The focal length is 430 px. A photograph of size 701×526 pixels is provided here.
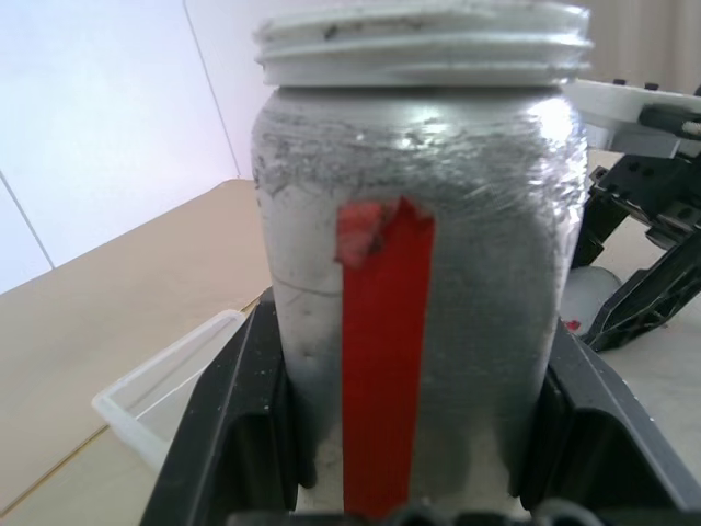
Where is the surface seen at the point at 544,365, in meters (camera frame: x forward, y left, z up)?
(0.062, -0.028, -0.015)

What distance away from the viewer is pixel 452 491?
65mm

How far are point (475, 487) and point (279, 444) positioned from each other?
0.03m

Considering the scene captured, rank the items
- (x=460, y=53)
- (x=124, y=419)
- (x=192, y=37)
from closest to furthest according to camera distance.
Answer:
(x=460, y=53) → (x=124, y=419) → (x=192, y=37)

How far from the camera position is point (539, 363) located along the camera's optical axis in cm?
6.0

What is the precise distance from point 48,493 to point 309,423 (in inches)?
9.05

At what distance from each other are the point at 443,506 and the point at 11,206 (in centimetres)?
67.8

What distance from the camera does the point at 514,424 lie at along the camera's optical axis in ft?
0.20

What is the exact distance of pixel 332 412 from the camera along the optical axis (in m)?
0.06

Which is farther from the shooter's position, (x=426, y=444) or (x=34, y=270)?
(x=34, y=270)

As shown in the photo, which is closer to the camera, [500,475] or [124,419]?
[500,475]

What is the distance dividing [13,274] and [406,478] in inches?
26.36

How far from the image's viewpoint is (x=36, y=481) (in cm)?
22.4

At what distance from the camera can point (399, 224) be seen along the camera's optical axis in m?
0.06

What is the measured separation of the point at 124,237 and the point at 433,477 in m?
0.71

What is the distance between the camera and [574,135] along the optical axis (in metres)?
0.06

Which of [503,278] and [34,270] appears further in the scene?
[34,270]

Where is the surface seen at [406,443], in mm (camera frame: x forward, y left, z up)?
(60, -8, -25)

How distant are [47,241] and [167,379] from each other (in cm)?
48.0

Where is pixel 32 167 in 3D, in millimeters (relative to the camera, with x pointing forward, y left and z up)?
(571, 432, 133)

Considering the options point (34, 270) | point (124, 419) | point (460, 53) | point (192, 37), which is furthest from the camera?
point (192, 37)

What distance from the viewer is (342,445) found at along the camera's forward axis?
0.206ft

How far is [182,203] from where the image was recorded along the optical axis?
0.78m
